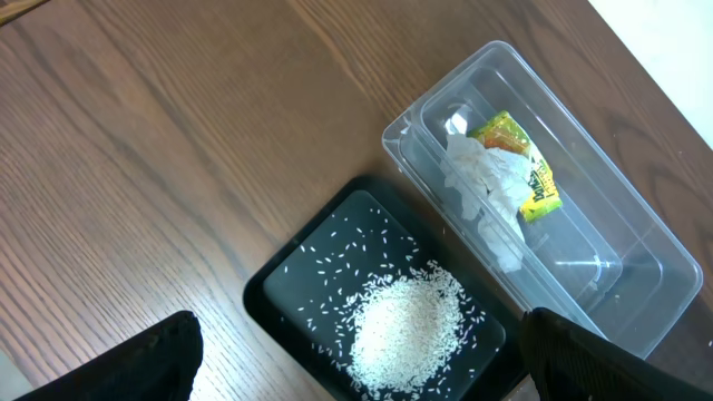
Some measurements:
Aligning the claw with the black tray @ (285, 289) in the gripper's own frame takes 7.9 cm to the left and 18.5 cm down.
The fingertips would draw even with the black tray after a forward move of 23.9 cm.
